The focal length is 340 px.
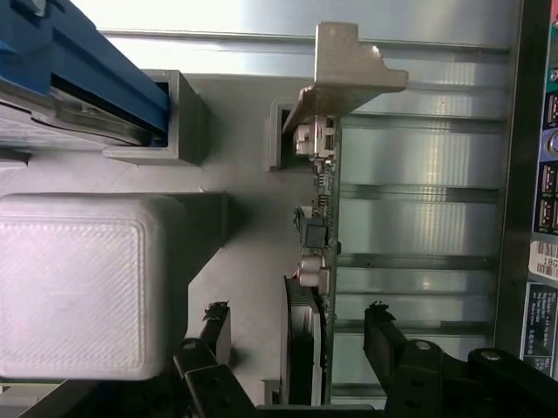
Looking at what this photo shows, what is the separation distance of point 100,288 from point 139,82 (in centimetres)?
9.0

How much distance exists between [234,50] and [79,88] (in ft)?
0.403

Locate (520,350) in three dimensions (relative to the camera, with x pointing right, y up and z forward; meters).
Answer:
(0.134, -0.076, 0.187)

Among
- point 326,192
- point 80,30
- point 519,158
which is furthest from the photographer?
point 519,158

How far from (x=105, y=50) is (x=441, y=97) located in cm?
17.1

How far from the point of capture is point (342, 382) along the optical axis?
0.675 ft

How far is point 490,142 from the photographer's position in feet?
0.632

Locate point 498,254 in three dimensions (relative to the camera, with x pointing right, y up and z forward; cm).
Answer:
(12.1, -2.3, 18.8)

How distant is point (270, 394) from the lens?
0.196 m

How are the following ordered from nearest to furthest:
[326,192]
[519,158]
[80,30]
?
1. [80,30]
2. [326,192]
3. [519,158]

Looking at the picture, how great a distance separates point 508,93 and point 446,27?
0.162 feet

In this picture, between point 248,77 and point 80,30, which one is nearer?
point 80,30

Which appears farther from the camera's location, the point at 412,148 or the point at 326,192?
the point at 412,148

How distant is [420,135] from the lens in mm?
193

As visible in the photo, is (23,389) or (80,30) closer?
(80,30)

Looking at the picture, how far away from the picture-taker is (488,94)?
0.190 metres

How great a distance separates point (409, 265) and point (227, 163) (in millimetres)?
119

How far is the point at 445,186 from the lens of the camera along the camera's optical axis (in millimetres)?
195

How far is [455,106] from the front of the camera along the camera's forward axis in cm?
19.1

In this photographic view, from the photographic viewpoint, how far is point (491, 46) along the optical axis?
188mm

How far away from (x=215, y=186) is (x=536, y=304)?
18.7 cm

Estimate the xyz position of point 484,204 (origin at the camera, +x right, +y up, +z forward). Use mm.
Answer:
(118, 5, 196)

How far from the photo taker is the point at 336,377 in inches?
8.10
